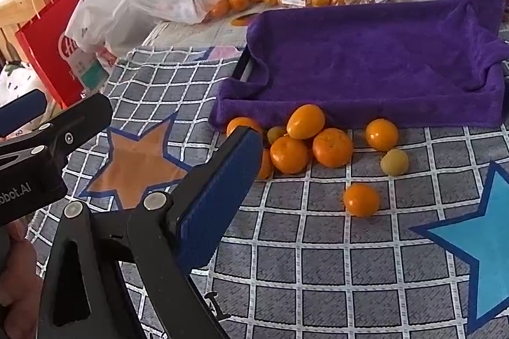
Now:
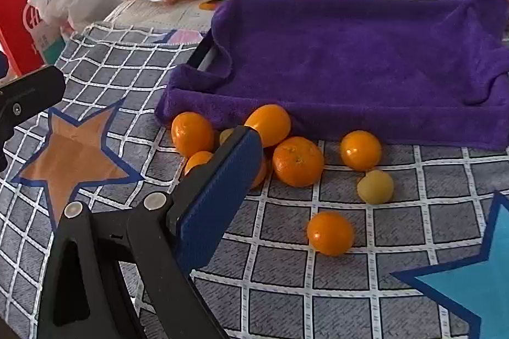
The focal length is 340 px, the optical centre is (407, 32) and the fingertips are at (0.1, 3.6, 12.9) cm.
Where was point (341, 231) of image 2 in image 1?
[369, 199]
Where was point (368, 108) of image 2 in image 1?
[385, 100]
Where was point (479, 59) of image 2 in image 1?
[477, 51]
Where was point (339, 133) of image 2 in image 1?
[363, 122]
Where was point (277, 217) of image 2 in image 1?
[319, 192]
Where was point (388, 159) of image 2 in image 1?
[404, 140]
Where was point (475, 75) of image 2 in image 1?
[474, 65]
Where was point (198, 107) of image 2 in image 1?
[246, 112]
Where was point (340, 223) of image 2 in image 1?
[368, 192]
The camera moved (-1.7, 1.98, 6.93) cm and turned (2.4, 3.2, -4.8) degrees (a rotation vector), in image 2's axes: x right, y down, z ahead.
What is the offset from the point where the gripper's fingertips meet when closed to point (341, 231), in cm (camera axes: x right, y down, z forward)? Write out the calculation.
In image 1: (369, 199)
Lens distortion: too large to triangulate
Depth by eye ≈ 19.2 cm
Right of the camera ≈ -4.3 cm
Down from the camera ≈ 13.0 cm
Offset = (right, down, depth) − fingertips = (-4.3, 13.0, 19.2) − (0.1, 3.6, 12.9) = (-4.4, 9.4, 6.3) cm
Between the fingers? no
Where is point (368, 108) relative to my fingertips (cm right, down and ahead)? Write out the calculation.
In image 1: (385, 100)
Lens distortion: small
Corrected for the turn = (385, 100) rotated by (-2.4, -3.2, 4.8) degrees = (359, 112)
Parallax in x = 359 − 368 = -9 px, too small to triangulate
Depth by eye ≈ 27.8 cm
Right of the camera = (x − centre x) × depth / focal length = (368 − 407) × 27.8 / 340 = -3.2 cm
Down from the camera = (y − centre y) × depth / focal length = (108 − 32) × 27.8 / 340 = 6.2 cm
Offset = (right, down, depth) − fingertips = (-3.2, 6.2, 27.8) − (0.1, 3.6, 12.9) = (-3.3, 2.6, 14.9) cm
Between the fingers? no
